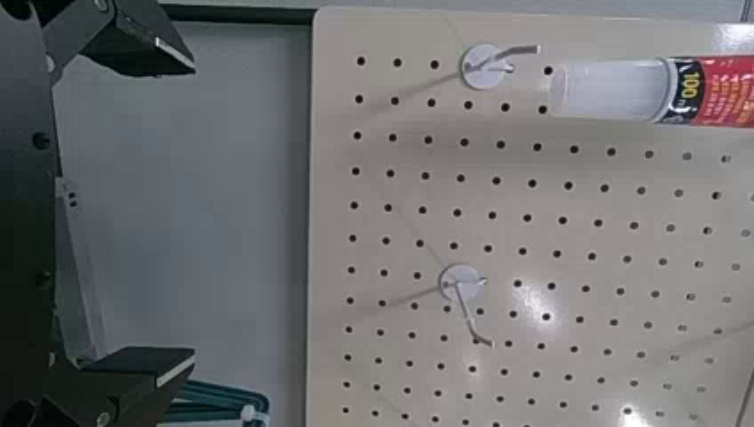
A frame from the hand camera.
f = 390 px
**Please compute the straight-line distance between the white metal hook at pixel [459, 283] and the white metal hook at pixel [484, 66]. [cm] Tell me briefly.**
About 17.6 cm, straight-line.

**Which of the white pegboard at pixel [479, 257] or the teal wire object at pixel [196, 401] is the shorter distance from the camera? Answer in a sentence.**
That's the teal wire object.

